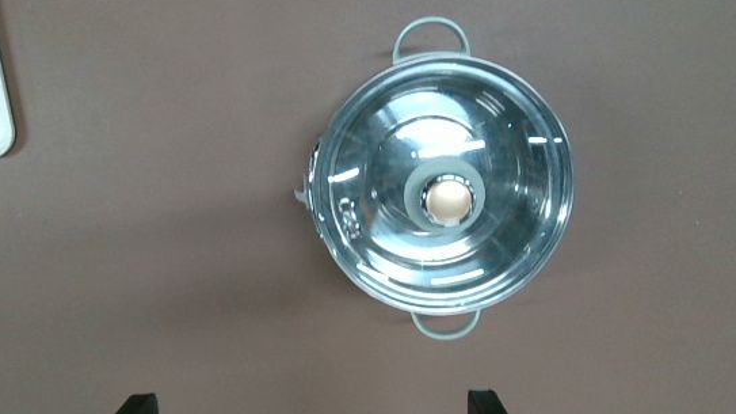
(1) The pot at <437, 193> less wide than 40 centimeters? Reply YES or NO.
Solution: YES
